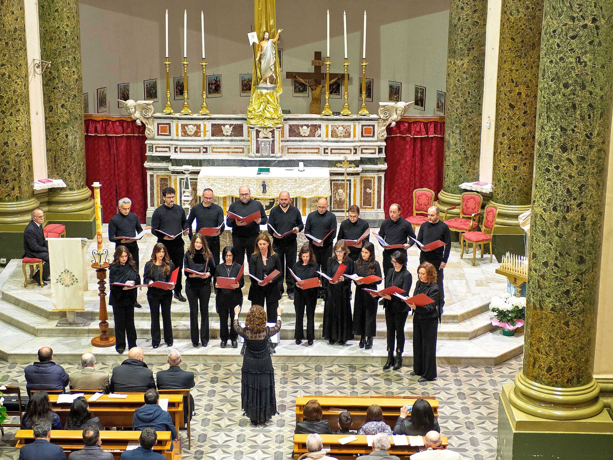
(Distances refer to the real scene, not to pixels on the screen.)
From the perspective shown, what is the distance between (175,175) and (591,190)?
30.8ft

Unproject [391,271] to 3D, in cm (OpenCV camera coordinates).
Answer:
(100, 48, 930)

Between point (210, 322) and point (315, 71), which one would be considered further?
point (315, 71)

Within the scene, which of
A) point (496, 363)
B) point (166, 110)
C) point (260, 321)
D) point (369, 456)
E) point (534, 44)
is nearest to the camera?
point (369, 456)

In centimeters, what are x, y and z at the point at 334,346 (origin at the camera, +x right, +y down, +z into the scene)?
(35, 147, 1010)

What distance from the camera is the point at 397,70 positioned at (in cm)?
1709

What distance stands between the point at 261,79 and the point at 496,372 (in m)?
7.13

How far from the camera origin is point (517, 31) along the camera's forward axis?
12.2 m

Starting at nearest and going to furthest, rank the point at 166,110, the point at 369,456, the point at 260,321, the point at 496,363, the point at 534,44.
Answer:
the point at 369,456, the point at 260,321, the point at 496,363, the point at 534,44, the point at 166,110

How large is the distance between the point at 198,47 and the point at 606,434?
12.7 meters

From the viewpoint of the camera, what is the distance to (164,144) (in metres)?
15.0

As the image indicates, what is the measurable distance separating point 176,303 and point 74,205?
4.00 metres

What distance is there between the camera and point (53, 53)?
44.1 ft

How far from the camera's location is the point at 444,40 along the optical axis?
649 inches

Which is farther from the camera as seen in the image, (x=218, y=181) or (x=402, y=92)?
(x=402, y=92)

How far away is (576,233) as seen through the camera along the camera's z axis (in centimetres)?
667

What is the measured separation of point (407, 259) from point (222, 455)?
5.23 metres

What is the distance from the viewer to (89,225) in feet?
45.8

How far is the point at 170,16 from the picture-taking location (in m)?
16.9

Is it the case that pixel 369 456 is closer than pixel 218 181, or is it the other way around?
pixel 369 456

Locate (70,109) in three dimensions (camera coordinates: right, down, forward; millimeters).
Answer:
(-4095, -2086, 13798)

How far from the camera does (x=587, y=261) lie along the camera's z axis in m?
6.71

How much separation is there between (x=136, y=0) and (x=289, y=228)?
8.30 metres
